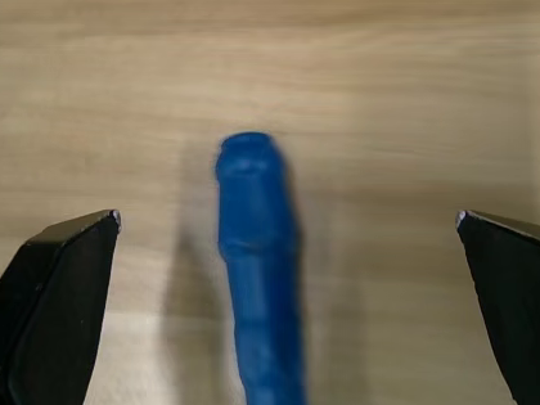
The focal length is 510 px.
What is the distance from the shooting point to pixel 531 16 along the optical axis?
151mm

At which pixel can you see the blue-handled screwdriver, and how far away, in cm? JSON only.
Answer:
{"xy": [262, 331], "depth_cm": 12.8}

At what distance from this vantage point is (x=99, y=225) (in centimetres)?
9.5

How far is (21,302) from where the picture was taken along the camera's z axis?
0.066 meters

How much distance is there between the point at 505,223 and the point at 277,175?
0.062m

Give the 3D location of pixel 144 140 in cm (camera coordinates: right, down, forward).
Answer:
(-3.7, -1.8, 15.1)

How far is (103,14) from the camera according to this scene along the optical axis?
16.3cm

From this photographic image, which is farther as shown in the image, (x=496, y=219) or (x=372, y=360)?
(x=372, y=360)

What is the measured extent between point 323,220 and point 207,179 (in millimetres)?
35

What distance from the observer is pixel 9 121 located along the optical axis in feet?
0.512

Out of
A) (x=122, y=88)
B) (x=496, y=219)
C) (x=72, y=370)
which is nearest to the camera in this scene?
(x=72, y=370)

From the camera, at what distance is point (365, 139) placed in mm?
145

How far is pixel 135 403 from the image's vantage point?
0.434 ft

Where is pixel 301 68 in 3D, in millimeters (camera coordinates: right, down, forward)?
(9, -40, 153)

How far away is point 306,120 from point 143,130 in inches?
1.92

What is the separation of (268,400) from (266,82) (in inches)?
3.51

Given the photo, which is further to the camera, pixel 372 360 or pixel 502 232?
pixel 372 360

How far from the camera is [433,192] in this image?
0.139 m
